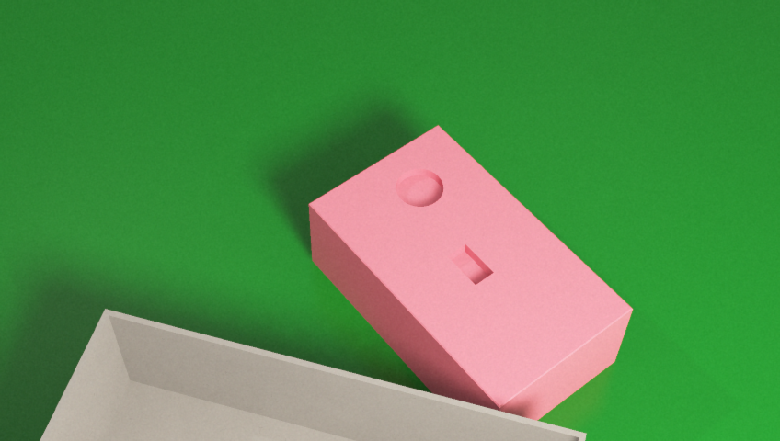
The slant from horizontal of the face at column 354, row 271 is 90 deg.
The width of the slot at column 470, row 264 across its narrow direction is 1.0 centimeters.
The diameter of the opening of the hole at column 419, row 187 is 2.1 centimeters.
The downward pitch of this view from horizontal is 54 deg.
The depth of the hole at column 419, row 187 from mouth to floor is 0.5 centimeters.
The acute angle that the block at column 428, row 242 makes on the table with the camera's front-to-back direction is 40 deg.
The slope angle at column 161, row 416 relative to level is 0 deg.
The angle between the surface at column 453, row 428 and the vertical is 0 deg.
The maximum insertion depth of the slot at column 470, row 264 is 0.5 centimeters.
